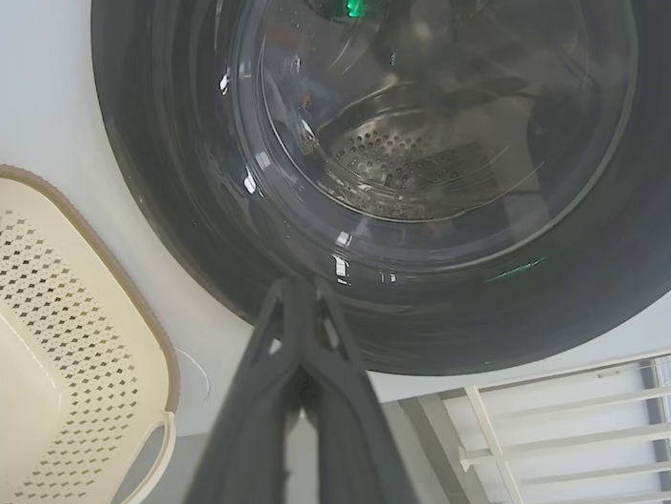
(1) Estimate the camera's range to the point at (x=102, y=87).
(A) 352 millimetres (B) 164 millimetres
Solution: (A) 352 millimetres
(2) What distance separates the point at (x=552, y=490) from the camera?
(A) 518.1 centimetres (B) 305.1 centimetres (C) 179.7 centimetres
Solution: (C) 179.7 centimetres
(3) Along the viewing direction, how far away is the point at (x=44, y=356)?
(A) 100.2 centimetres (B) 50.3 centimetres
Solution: (B) 50.3 centimetres
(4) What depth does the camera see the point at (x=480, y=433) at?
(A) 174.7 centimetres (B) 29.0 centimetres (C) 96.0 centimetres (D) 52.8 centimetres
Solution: (A) 174.7 centimetres
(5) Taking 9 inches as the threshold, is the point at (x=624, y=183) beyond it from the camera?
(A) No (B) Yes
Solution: (B) Yes
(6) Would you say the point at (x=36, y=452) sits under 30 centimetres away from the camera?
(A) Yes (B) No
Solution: (B) No
